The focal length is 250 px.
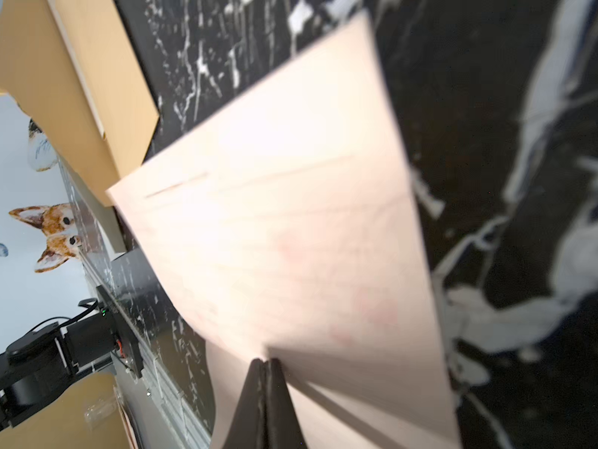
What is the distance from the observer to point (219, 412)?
173 mm

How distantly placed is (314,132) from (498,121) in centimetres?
3.6

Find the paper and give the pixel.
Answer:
(288, 233)

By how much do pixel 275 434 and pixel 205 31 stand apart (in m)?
0.121

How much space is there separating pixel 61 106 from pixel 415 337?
279 mm

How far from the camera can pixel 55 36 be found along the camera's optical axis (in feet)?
0.653

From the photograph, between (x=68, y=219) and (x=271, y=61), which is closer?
(x=271, y=61)

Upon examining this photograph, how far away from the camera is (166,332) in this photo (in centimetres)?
21.7

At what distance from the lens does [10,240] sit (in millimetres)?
464

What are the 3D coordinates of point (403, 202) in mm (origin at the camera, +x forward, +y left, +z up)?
(60, -23, 5)

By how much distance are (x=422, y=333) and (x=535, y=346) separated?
0.019 meters

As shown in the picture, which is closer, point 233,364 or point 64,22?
point 233,364

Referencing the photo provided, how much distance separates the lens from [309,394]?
99 millimetres

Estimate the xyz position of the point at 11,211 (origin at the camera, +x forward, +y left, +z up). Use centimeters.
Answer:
(45.9, 61.2, 2.5)

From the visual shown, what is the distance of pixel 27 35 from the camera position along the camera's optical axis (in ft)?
0.596

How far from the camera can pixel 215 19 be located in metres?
0.084

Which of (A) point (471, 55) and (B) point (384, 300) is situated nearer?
(A) point (471, 55)

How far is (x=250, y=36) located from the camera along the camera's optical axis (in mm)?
77
